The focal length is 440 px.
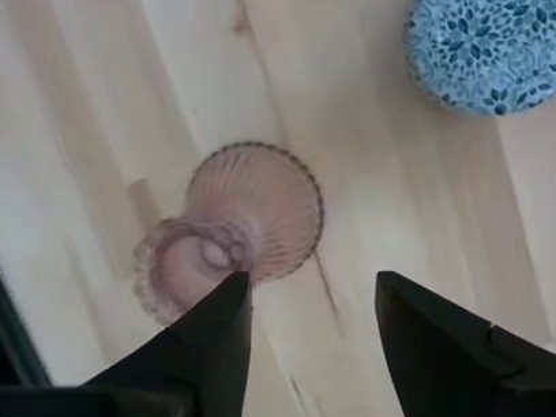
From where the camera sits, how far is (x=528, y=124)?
7.44 inches

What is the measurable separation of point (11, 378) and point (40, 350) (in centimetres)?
3.0

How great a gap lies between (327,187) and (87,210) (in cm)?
12.6

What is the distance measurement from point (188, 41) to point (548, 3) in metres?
0.145

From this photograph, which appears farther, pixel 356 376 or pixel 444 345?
pixel 356 376

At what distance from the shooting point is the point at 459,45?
0.150 metres

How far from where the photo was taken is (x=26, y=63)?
22.5 cm

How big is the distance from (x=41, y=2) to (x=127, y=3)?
0.045 m

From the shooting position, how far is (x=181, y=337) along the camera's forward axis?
0.233 feet

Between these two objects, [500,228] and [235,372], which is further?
[500,228]

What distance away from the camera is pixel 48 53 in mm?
222

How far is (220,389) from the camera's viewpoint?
69mm

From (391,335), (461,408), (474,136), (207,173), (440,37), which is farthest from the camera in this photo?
(207,173)

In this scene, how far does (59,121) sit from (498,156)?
0.212m

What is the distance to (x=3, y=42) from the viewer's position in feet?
0.738

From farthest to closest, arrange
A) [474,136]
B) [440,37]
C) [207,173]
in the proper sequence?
1. [207,173]
2. [474,136]
3. [440,37]

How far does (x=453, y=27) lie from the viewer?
15.0cm

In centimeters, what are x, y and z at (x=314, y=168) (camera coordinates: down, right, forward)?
(-1.9, 1.7, 20.8)

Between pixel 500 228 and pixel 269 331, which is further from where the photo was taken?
pixel 269 331

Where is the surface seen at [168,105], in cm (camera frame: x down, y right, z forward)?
(-4.9, -5.3, 21.5)

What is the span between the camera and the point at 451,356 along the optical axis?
0.231 ft

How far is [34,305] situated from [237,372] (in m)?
0.214

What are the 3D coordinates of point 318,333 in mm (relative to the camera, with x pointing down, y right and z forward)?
(63, 20, 224)
